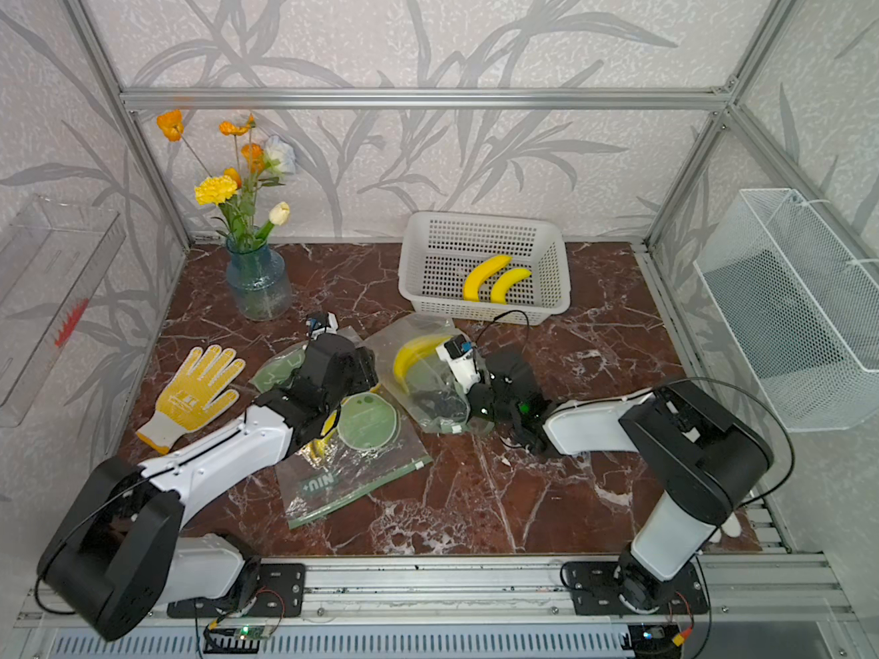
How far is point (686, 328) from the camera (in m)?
1.123
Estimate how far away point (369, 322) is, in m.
1.077
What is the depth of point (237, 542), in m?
0.659
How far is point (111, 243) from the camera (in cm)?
75.1
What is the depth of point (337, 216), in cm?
122.4
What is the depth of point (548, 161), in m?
1.107
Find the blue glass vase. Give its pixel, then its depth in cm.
(258, 281), 100.0 cm
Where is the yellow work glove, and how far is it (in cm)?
(199, 393), 95.8 cm
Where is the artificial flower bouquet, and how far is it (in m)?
(234, 192), 0.880 m
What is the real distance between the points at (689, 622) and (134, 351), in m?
1.107
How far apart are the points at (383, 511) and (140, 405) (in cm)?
51.5
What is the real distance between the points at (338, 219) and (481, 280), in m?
0.390
